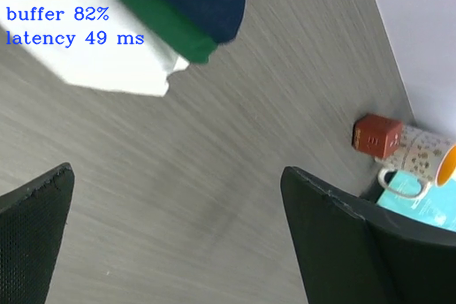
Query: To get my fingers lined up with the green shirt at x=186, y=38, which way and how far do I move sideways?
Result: Right by 0.1 in
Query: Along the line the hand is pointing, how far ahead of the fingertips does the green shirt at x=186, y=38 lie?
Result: Roughly 6.0 in
